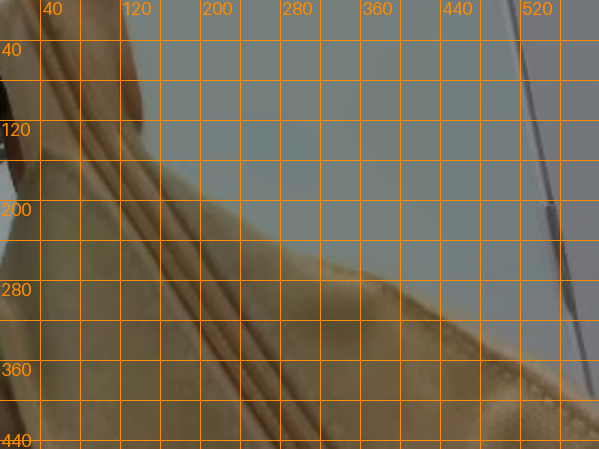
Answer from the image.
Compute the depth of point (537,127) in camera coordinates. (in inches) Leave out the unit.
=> 21.8
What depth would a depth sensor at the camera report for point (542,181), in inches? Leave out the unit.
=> 21.9
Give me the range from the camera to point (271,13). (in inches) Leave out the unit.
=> 26.7
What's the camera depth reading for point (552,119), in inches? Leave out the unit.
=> 21.5
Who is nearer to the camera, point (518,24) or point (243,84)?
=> point (518,24)
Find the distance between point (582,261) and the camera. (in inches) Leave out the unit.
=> 21.6
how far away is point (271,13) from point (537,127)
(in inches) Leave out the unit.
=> 7.2
